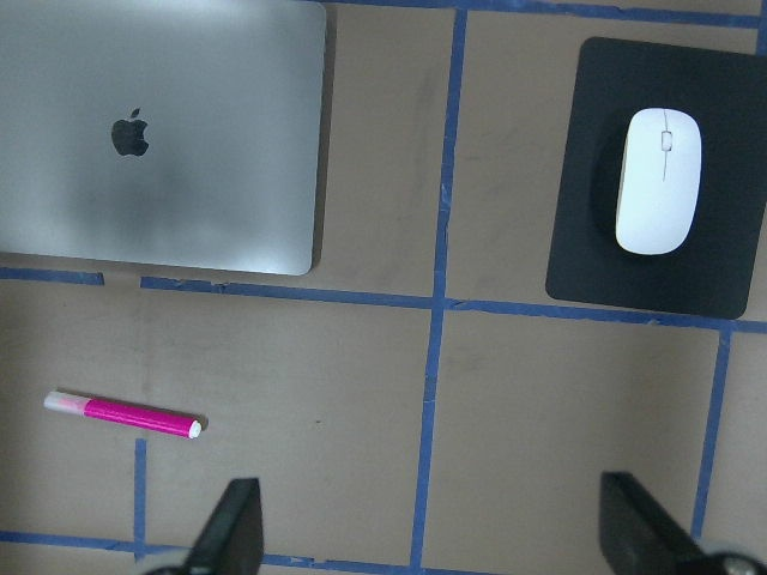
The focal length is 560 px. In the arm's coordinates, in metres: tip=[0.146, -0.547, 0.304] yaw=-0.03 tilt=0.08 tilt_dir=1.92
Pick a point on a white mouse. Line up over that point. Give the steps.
White mouse: at (662, 155)
Where the gripper would land: (412, 342)
Offset right in the picture ≈ 0.191 m
Offset up in the picture ≈ 0.143 m
Picture right, in the arm's axes = (cos(yaw), sin(yaw)) = (cos(-0.03), sin(-0.03)) = (1.000, -0.030)
Picture up, in the arm's axes = (-sin(yaw), cos(yaw)) = (0.030, 1.000)
Move = offset right · picture right + offset up · picture up = 0.191 · (1.000, -0.030) + 0.143 · (0.030, 1.000) = (0.195, 0.137) m
Goal = tip + move = (0.146, -0.547) + (0.195, 0.137) = (0.341, -0.410) m
Length of the move = √(0.195² + 0.137²) = 0.238 m
Lined up already (within 0.02 m)? 0.238 ≥ 0.02, so no
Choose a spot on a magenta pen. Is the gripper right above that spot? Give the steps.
Magenta pen: at (145, 418)
Where the gripper would land: (412, 342)
Offset right in the picture ≈ -0.228 m
Offset up in the picture ≈ -0.061 m
Picture right, in the arm's axes = (cos(yaw), sin(yaw)) = (cos(-0.03), sin(-0.03)) = (1.000, -0.030)
Picture up, in the arm's axes = (-sin(yaw), cos(yaw)) = (0.030, 1.000)
Move = offset right · picture right + offset up · picture up = -0.228 · (1.000, -0.030) + (-0.061) · (0.030, 1.000) = (-0.230, -0.054) m
Goal = tip + move = (0.146, -0.547) + (-0.230, -0.054) = (-0.084, -0.601) m
Length of the move = √((-0.230)² + (-0.054)²) = 0.236 m
Lined up (within 0.02 m)? 0.236 ≥ 0.02, so no
